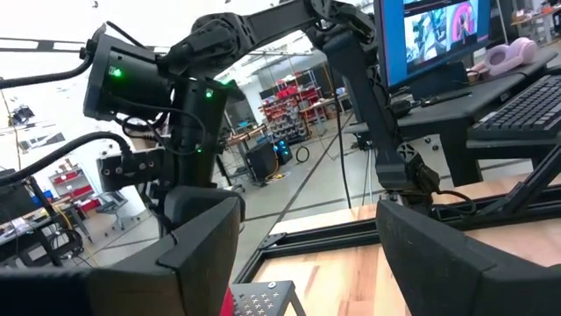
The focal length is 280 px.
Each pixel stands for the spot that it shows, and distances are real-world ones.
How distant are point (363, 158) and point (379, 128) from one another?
3.47 m

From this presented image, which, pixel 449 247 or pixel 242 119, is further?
pixel 242 119

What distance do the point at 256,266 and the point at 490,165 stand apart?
651 mm

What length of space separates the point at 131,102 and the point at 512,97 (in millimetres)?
948

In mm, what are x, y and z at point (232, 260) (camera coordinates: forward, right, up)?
(96, -17, -34)

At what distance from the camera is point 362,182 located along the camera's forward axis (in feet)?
10.13

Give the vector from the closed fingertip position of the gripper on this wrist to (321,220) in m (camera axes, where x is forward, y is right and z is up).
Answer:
(0.638, 0.090, -0.139)

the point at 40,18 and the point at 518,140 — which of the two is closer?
the point at 518,140

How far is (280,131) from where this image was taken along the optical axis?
210.43 inches

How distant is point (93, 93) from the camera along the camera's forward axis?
24.4cm

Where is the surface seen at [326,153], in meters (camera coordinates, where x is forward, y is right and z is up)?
(4.787, 0.731, 0.126)

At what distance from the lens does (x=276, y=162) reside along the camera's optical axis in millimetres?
4868

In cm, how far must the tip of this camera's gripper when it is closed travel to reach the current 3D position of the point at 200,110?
21.5

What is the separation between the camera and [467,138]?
0.71 meters

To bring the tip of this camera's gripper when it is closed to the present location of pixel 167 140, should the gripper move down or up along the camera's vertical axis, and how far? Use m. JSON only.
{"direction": "up", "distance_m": 0.039}

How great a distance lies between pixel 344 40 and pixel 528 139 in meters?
0.47

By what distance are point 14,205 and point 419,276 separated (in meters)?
3.74

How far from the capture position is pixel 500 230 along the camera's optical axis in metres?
0.47

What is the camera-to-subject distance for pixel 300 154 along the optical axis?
17.230 ft

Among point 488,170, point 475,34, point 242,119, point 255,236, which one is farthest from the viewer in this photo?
point 242,119

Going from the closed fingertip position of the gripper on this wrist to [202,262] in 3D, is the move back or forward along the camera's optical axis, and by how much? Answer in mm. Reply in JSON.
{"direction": "back", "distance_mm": 40}

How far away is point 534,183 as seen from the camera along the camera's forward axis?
451 millimetres

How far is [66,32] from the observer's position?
3490 mm

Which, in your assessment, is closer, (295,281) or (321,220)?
(295,281)

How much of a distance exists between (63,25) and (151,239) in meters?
2.89

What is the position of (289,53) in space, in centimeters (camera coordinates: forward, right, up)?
(511.0, 12.0, 193.6)

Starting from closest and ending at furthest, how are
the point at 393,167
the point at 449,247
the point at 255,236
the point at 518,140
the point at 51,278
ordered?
1. the point at 51,278
2. the point at 449,247
3. the point at 393,167
4. the point at 518,140
5. the point at 255,236
